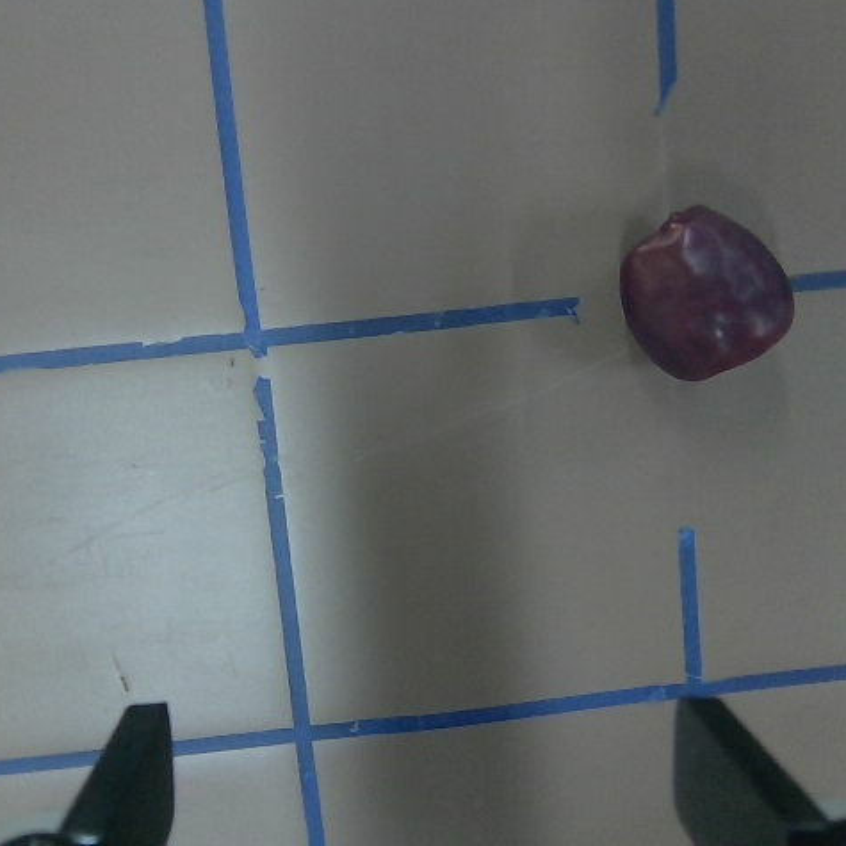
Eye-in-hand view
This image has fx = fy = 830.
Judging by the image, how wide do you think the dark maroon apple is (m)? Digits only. 0.077
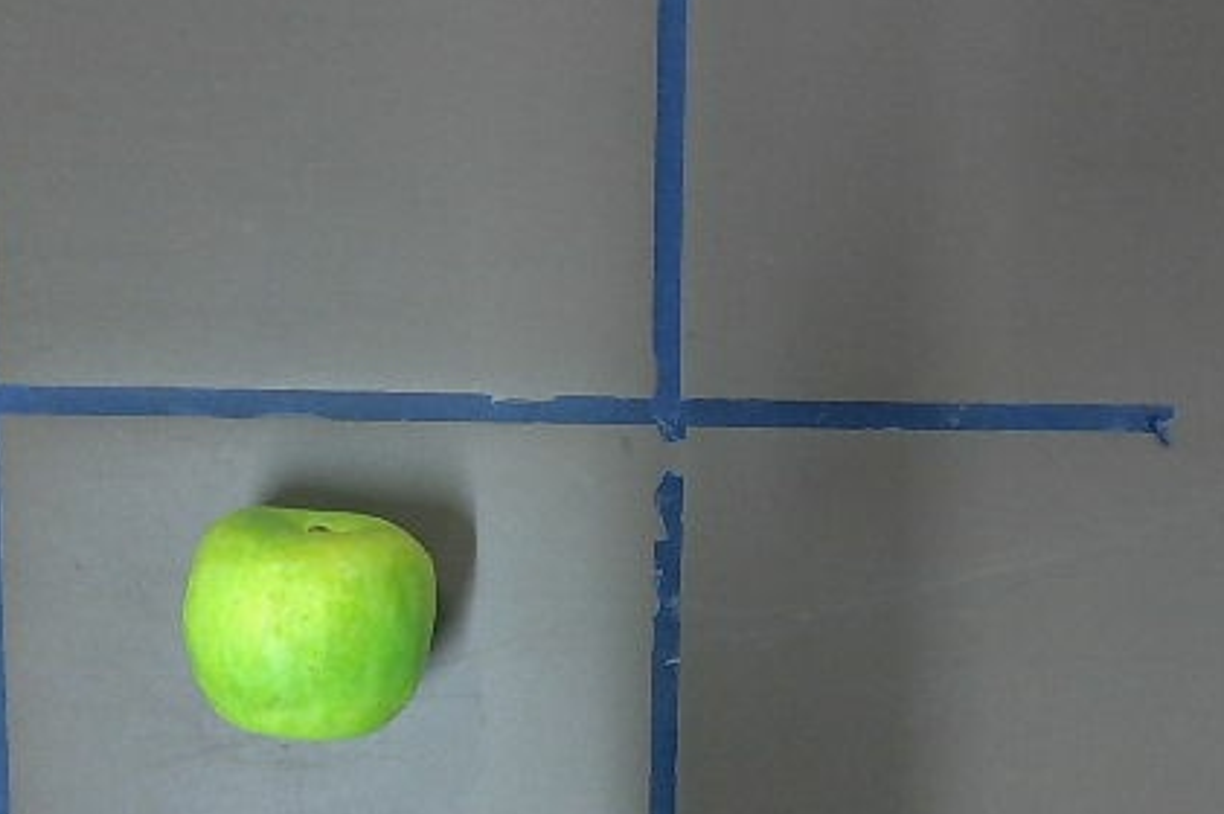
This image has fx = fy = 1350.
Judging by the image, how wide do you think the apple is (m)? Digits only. 0.077
